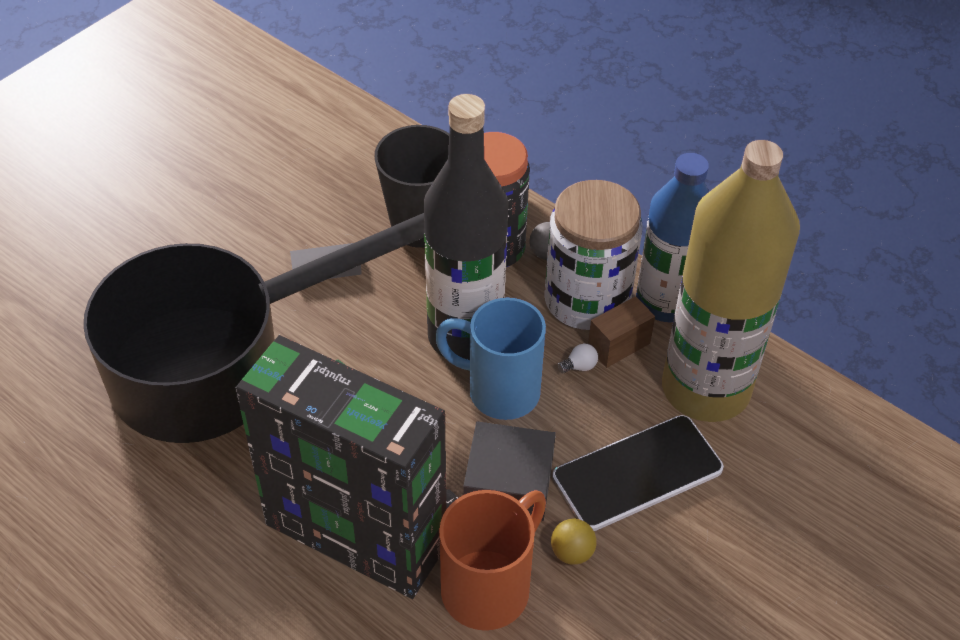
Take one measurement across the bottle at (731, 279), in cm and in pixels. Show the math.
Actual span ≈ 8.5 cm
Endpoints: (684, 268), (781, 292)
Span in the image = sqrt((781 - 684)^2 + (292 - 268)^2) = 100 px
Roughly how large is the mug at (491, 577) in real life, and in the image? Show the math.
Actual span ≈ 12.0 cm
Endpoints: (490, 629), (493, 491)
Span in the image = sqrt((493 - 490)^2 + (629 - 491)^2) = 138 px
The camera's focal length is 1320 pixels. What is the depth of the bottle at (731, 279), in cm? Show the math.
Depth = focal length * actual span / span in the image = 1320 * 8.5 / 100 = 112.2 cm
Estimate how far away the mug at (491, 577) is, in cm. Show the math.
Depth = focal length * actual span / span in the image = 1320 * 12.0 / 138 = 114.8 cm
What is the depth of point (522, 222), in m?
1.341
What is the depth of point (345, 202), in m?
1.440
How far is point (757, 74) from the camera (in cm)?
253.3
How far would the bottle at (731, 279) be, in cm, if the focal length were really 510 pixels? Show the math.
Depth = focal length * actual span / span in the image = 510 * 8.5 / 100 = 43.4 cm
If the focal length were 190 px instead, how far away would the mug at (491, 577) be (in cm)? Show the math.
Depth = focal length * actual span / span in the image = 190 * 12.0 / 138 = 16.5 cm
